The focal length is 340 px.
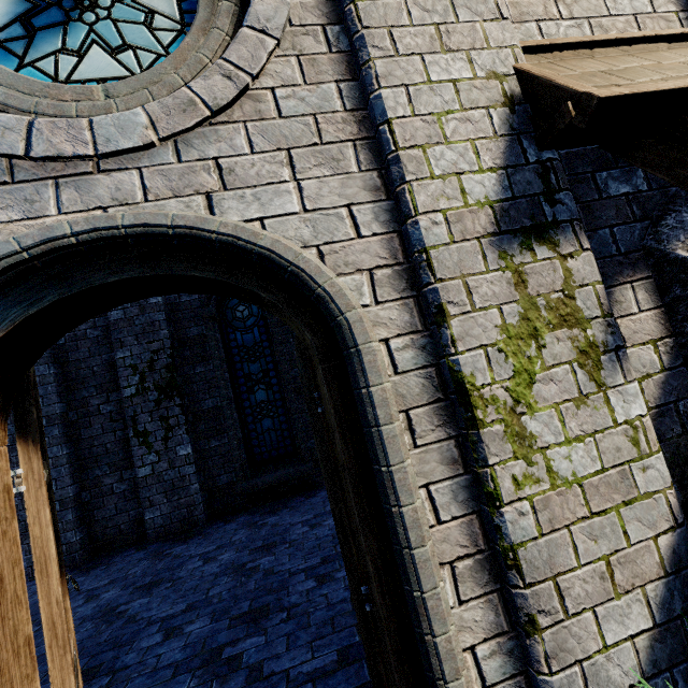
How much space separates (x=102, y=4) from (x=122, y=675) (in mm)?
4925

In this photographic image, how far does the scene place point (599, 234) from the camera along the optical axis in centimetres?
219

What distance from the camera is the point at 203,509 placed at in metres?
6.40

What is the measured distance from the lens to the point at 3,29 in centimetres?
198

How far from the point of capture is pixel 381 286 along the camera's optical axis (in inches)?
71.5

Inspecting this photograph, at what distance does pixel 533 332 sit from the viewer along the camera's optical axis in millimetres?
1783

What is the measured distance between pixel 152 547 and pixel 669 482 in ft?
23.0

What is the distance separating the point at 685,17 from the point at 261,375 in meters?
7.32

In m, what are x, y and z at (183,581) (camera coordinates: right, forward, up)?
(-2.03, 4.34, -2.99)

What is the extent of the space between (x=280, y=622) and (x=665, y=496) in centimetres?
307

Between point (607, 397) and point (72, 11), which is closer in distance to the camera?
point (607, 397)

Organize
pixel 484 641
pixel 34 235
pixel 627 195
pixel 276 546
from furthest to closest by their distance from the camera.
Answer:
pixel 276 546 > pixel 627 195 > pixel 484 641 > pixel 34 235

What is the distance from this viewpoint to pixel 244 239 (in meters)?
1.61

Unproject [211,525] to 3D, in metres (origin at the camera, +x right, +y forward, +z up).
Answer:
(-2.43, 6.30, -3.32)

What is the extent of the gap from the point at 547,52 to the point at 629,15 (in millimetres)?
853

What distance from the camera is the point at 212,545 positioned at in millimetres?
5289

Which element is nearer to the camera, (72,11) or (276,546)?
(72,11)

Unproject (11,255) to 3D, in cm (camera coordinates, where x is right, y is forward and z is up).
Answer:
(-142, 146, 38)

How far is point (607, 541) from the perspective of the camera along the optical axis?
5.49 feet

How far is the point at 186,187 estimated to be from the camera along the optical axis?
1.74 metres

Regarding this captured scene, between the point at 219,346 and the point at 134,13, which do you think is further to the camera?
the point at 219,346

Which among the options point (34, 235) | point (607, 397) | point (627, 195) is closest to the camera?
point (34, 235)

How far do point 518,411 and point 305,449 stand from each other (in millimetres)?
5608
